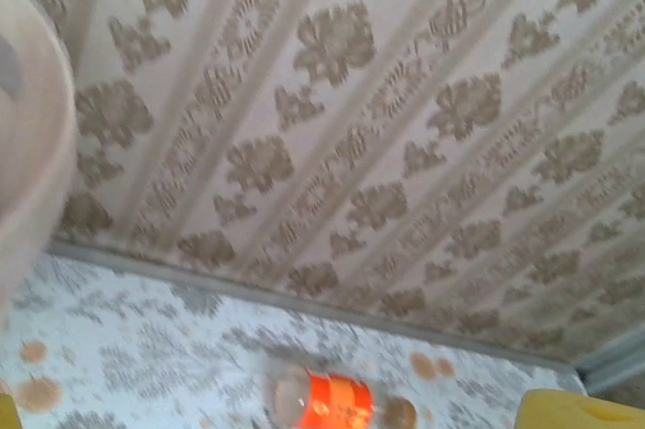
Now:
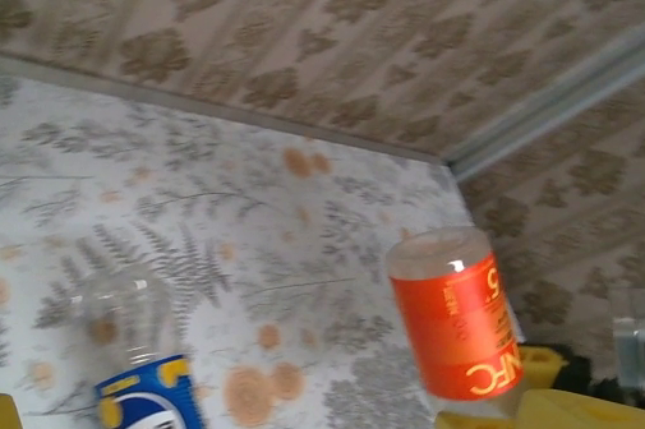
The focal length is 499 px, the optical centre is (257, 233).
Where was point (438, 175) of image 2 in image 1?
[568, 384]
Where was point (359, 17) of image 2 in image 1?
[474, 255]
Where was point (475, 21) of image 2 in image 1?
[582, 256]
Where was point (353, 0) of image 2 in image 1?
[468, 244]
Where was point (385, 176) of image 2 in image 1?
[508, 382]
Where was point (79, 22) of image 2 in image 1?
[265, 258]
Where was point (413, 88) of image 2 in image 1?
[531, 305]
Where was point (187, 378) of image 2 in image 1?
out of view
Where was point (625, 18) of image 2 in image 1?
out of view
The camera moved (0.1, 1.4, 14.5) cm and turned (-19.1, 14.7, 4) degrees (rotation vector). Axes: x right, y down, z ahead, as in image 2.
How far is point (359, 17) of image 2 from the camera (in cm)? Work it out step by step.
Match in image 1: (474, 255)
Lens distortion: small
Corrected for the turn = (474, 255) rotated by (19.1, -14.7, -4) degrees = (335, 78)
Disparity in y = 78 - 17 = 61 px
Pixels from centre = 78 - 233 = -155 px
Depth = (focal length × move down - pixels from centre × move ahead) / disparity = (499 × 1.4 - (-155) × 14.5) / 61 = (698.6 - (-2247.5)) / 61 = 2946.1 / 61 = 48.3 cm
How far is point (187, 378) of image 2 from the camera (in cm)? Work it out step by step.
Match in image 1: out of view, so can't triangulate
Depth ≈ 29.3 cm
